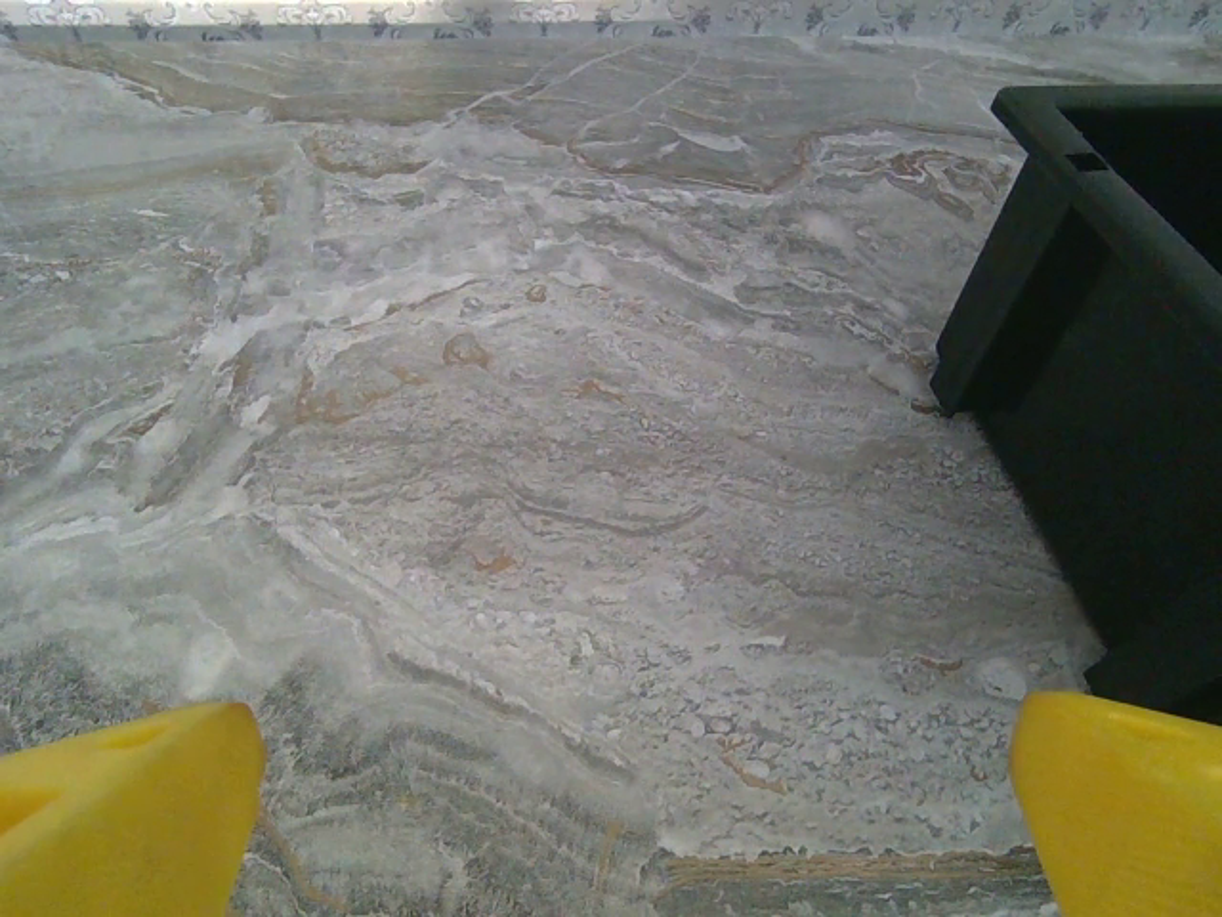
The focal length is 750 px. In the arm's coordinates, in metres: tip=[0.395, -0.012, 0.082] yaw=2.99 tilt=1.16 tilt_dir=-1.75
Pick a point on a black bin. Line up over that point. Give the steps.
Black bin: at (1079, 344)
Where the gripper would land: (614, 868)
Error right in the picture ≈ 0.103 m
Error up in the picture ≈ 0.096 m
Picture right, in the arm's axes = (cos(yaw), sin(yaw)) = (cos(2.99), sin(2.99)) = (-0.989, 0.151)
Picture up, in the arm's axes = (-sin(yaw), cos(yaw)) = (-0.151, -0.989)
Move = error right × picture right + error up × picture up = 0.103 × (-0.989, 0.151) + 0.096 × (-0.151, -0.989) = (-0.116, -0.079) m
Goal = tip + move = (0.395, -0.012) + (-0.116, -0.079) = (0.279, -0.091) m
Length of the move = √((-0.116)² + (-0.079)²) = 0.140 m
Lined up to begin with (within 0.02 m)? 0.140 ≥ 0.02, so no
